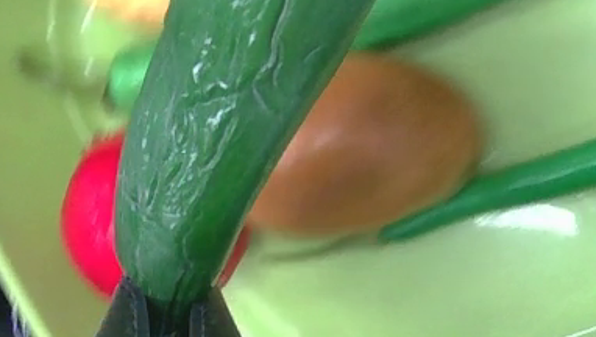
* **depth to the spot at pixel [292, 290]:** 29cm
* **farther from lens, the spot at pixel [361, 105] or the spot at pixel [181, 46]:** the spot at pixel [361, 105]
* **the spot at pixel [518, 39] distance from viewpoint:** 23cm
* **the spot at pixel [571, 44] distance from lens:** 23cm
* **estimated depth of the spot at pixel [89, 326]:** 26cm
